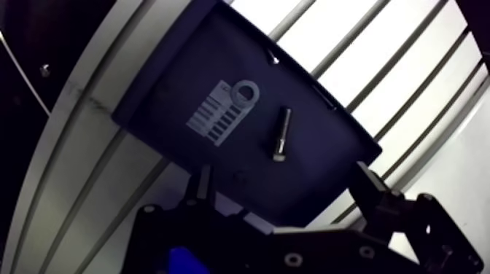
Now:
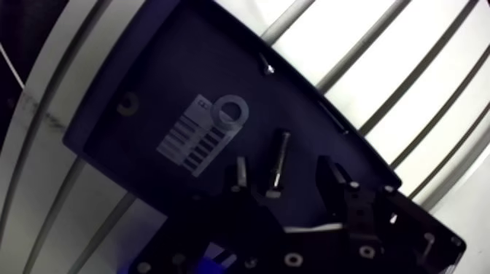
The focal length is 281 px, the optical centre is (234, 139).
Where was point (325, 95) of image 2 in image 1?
[318, 79]
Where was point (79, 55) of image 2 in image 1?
[122, 49]
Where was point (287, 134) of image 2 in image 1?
[289, 110]
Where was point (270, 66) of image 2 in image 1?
[275, 58]
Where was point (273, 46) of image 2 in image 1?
[278, 42]
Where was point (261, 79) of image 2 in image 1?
[268, 67]
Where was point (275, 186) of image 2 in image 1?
[279, 152]
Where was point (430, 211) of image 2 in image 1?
[413, 179]
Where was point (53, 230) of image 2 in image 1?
[87, 202]
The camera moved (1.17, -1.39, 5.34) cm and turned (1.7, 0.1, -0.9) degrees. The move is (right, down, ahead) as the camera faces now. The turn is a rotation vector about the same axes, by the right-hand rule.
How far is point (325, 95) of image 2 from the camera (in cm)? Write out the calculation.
In image 1: (318, 79)
Lens distortion: small
With the camera's turn undone = (318, 79) rotated by (-1.7, -0.1, 0.9) degrees = (318, 89)
Disparity in x = 318 - 325 = -7 px, too small to triangulate
Depth: about 18.4 cm
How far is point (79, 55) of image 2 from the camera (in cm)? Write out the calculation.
In image 1: (122, 49)
Lens distortion: too large to triangulate
Depth: about 16.5 cm
